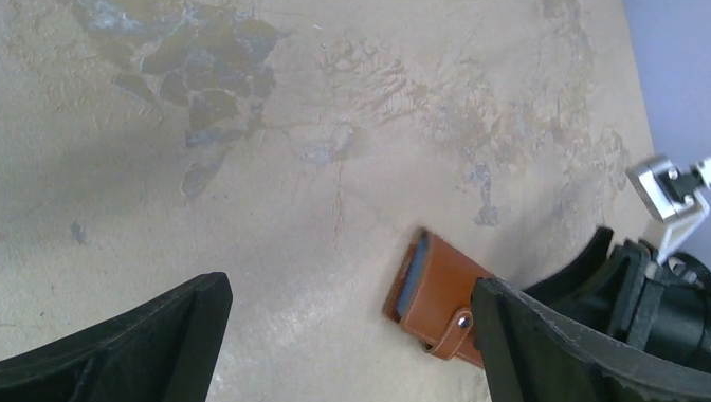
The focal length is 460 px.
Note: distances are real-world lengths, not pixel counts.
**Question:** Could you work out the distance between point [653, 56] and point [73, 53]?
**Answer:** 0.652 metres.

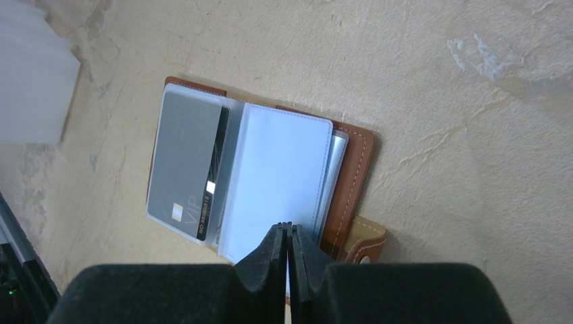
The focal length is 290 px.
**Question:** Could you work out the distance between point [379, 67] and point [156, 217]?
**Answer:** 0.170 metres.

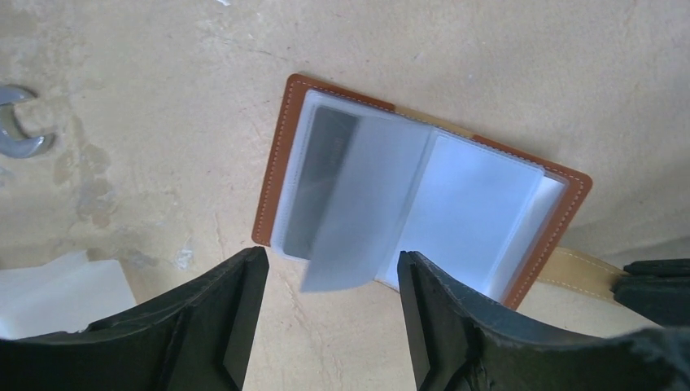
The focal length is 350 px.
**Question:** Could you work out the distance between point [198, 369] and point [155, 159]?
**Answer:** 0.168 metres.

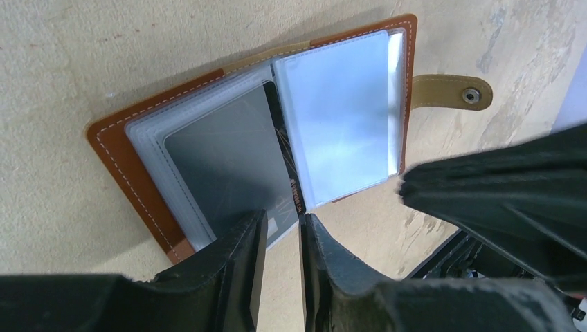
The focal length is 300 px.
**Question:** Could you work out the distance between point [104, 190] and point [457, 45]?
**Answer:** 0.261 metres.

